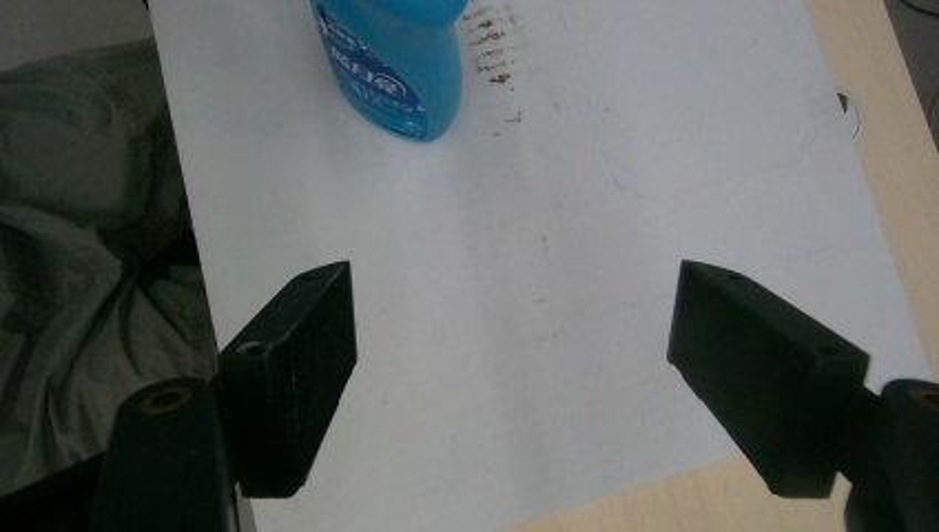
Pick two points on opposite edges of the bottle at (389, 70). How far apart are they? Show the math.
Real size ≈ 7.6 cm
Edges: (335, 70), (459, 70)
Size in the image = 459 - 335 = 124 px
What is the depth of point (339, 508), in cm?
31.7
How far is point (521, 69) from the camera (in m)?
0.362
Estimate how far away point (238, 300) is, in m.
0.327
